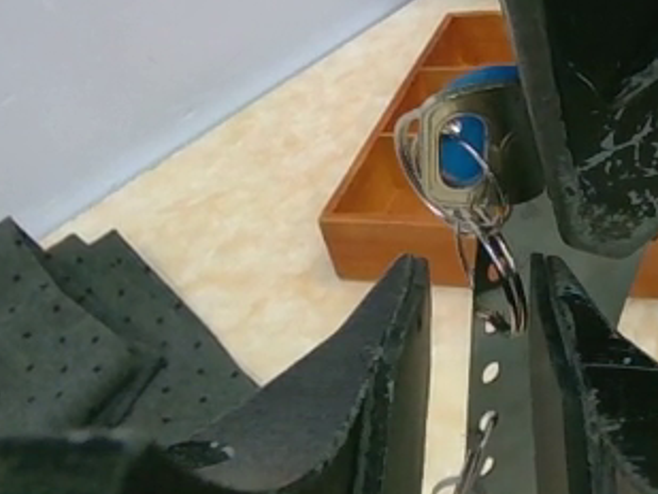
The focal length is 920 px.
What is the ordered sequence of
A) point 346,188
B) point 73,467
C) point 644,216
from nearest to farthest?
point 73,467
point 644,216
point 346,188

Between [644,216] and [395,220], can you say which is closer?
[644,216]

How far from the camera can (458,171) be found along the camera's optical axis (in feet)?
0.438

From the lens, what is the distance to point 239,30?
31.04 inches

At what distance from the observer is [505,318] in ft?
0.471

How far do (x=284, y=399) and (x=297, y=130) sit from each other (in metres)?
0.651

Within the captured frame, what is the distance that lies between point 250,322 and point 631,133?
1.540 ft

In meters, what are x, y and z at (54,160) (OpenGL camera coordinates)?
(-0.201, 0.067, -0.726)

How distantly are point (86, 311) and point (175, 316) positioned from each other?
2.06 inches

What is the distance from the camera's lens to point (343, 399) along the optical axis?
3.62 inches

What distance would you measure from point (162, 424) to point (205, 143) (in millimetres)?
310

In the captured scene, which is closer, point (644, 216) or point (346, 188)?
point (644, 216)

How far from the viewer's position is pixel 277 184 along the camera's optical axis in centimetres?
67.9

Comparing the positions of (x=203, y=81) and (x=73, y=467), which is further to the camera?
(x=203, y=81)

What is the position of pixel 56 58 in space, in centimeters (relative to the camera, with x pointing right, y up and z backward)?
(-19.5, 13.9, -69.8)

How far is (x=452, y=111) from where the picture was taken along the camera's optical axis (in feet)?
0.423

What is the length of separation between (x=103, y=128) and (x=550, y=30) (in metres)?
0.676

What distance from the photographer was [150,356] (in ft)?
1.752

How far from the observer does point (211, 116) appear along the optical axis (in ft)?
2.588

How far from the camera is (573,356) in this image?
0.102 metres

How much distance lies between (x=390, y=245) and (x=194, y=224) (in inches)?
7.21

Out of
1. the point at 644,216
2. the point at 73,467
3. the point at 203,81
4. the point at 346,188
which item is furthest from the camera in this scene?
the point at 203,81

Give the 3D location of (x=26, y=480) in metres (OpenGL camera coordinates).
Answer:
(-0.011, -0.009, -0.038)
